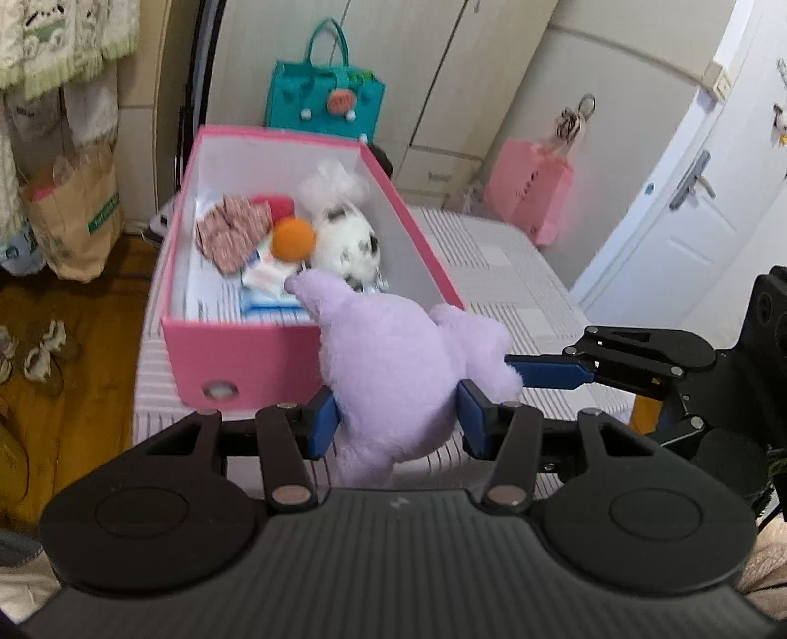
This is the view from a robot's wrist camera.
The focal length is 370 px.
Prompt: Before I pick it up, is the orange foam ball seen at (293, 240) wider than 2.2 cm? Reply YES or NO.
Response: YES

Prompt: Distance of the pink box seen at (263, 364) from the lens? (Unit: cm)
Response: 22.1 cm

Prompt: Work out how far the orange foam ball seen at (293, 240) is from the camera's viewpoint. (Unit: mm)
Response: 326 mm

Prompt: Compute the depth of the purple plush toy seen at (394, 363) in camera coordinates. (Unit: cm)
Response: 13.9 cm

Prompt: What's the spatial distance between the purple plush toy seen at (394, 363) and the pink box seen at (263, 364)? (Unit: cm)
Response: 11.9 cm

